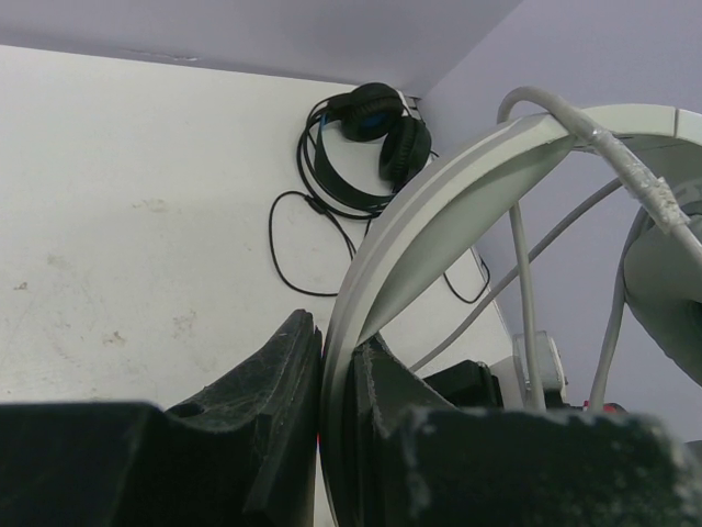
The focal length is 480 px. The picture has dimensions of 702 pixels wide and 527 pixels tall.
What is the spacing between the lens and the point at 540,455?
1.26 inches

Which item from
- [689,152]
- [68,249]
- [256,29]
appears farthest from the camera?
[256,29]

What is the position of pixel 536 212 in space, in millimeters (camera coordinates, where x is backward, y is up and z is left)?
(-793, 85, -311)

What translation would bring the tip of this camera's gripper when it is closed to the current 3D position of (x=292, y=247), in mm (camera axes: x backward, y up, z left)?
(-475, 39, 72)

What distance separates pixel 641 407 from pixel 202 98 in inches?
30.37

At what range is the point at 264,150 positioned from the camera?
0.663 metres

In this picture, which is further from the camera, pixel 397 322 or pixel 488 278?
pixel 488 278

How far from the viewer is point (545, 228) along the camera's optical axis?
784 millimetres

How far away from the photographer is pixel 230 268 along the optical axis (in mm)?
565

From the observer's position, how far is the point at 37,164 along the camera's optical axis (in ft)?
1.603

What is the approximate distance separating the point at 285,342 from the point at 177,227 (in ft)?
1.557

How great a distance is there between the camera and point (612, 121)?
12.5 centimetres

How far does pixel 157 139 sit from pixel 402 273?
0.539m

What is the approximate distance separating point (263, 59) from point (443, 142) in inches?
15.30

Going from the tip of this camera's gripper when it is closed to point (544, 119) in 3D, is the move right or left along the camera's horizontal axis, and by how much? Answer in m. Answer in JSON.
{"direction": "right", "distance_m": 0.054}

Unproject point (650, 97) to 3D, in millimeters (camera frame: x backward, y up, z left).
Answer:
(-646, 228, -411)

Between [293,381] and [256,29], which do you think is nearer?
[293,381]

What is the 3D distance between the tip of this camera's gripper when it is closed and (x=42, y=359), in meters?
0.396

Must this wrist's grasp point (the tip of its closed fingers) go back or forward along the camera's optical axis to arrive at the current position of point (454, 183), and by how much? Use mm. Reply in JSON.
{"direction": "back", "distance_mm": 33}

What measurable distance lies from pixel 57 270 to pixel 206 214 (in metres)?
0.173

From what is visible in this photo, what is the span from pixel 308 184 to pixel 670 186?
1.852 feet

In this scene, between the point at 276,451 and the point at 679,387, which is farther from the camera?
the point at 679,387

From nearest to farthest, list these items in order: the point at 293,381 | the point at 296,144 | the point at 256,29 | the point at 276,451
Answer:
1. the point at 276,451
2. the point at 293,381
3. the point at 256,29
4. the point at 296,144

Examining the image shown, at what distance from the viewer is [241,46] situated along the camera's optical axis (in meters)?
0.662

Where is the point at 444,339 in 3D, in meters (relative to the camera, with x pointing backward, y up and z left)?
(-0.716, -0.115, -0.142)

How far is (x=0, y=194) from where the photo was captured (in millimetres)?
458

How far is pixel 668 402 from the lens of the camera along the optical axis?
2.199ft
